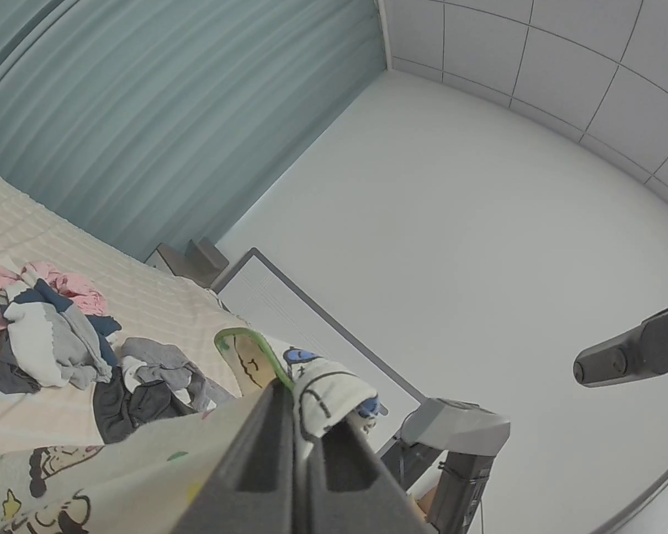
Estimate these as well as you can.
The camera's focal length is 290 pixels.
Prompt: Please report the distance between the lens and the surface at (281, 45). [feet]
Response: 4.7 ft

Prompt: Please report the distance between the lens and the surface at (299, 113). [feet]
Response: 6.2 ft

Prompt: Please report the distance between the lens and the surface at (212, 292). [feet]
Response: 6.1 ft

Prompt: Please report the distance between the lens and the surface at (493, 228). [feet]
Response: 5.3 ft

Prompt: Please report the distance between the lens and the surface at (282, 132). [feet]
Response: 6.2 ft

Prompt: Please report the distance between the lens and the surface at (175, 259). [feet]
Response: 5.9 ft

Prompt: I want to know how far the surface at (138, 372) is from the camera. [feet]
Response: 1.9 ft

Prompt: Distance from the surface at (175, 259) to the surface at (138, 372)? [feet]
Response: 4.6 ft

